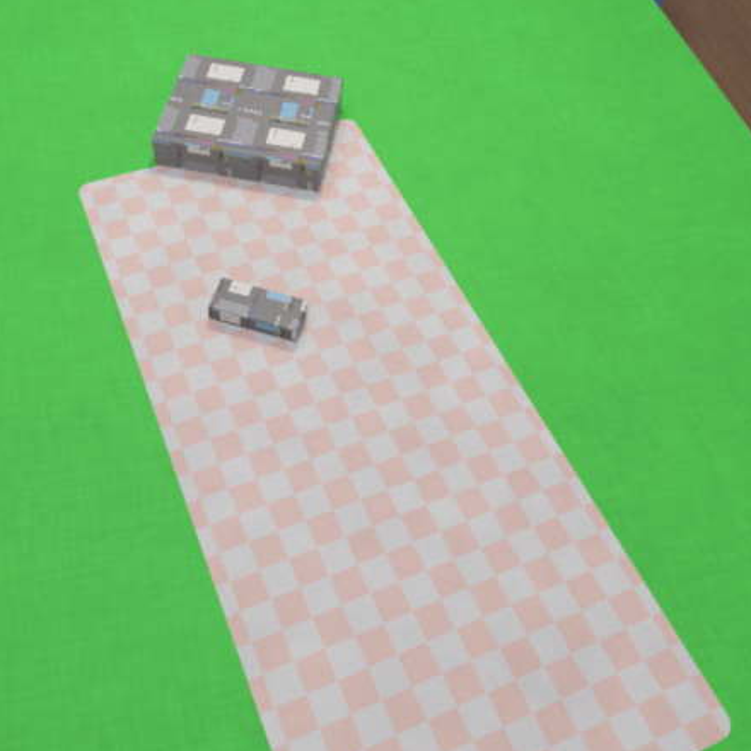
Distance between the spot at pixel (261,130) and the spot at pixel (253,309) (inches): 6.3
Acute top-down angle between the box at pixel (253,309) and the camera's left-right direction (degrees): 15
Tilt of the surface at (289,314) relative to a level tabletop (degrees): 1
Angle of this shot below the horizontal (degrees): 58
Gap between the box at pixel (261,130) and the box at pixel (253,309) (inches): 4.2
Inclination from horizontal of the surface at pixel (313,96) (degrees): 0
